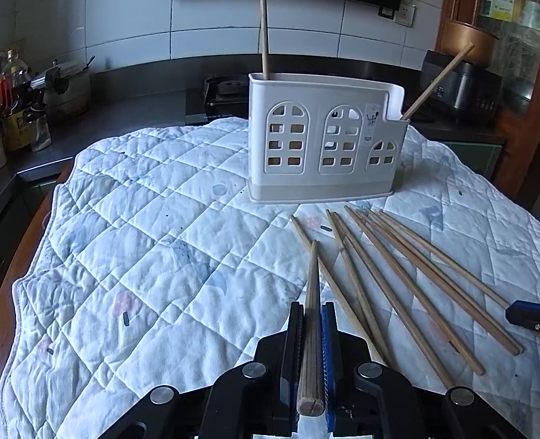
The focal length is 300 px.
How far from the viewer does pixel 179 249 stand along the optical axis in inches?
11.41

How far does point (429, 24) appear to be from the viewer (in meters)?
1.045

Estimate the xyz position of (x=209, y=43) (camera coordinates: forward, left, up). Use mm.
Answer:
(951, 241, 642)

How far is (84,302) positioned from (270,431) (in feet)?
0.790

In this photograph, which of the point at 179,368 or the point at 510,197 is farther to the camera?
the point at 510,197

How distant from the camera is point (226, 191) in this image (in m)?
0.376

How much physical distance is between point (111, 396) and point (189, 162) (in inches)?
13.91

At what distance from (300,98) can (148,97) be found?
841mm

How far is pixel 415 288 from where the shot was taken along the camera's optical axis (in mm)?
244

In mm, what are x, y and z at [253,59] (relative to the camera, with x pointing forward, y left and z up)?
(1006, 77, 597)

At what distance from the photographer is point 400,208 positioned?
359 millimetres

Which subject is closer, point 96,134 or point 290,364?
point 290,364

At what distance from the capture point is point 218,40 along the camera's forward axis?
95.2cm

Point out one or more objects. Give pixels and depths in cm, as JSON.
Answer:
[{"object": "wooden cabinet", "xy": [538, 67], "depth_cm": 68.7}, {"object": "white utensil holder", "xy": [326, 140], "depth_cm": 31.7}]

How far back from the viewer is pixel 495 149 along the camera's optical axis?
872 millimetres

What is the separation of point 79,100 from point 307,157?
85.8 centimetres

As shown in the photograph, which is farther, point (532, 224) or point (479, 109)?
point (479, 109)

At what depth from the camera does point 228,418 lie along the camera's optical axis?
0.054 m
